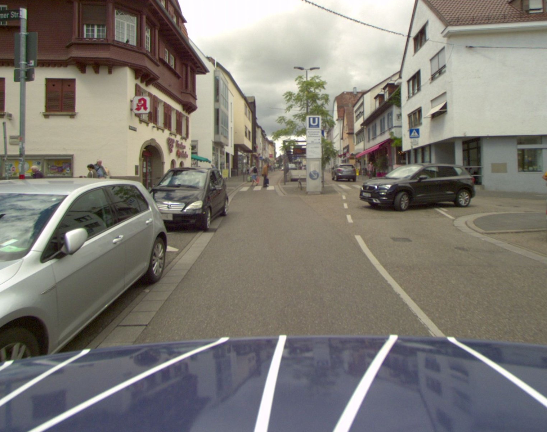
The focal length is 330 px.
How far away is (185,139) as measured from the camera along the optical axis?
72.1 feet

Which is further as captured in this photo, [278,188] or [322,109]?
[278,188]

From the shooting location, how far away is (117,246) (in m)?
3.58

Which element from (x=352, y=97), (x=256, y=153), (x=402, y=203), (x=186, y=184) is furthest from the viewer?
(x=352, y=97)

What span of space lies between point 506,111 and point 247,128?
34.6m

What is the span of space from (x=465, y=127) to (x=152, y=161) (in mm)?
17368

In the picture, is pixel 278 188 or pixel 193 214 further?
pixel 278 188

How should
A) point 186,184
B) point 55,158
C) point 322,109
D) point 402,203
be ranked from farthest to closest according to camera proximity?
point 322,109 > point 55,158 > point 402,203 > point 186,184

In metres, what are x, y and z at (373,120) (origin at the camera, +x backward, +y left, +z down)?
(-36.72, -11.71, -11.12)

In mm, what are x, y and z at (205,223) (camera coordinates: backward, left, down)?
(-8233, 1658, 145)

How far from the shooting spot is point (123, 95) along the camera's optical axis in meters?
14.1

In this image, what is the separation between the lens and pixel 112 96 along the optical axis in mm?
14044

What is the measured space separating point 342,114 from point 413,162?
138ft

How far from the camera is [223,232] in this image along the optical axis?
8897 millimetres

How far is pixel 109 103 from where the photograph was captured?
14119mm

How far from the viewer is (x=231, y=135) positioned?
38.6m

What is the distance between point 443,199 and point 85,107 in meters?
15.0

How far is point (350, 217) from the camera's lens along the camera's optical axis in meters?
10.4

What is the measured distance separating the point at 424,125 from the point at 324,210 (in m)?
13.9

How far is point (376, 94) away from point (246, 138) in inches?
727

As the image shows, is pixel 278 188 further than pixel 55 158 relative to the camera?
Yes

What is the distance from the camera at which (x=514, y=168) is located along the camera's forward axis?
17.2 meters

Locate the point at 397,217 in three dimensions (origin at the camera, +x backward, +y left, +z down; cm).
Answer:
(-1036, -395, 4)
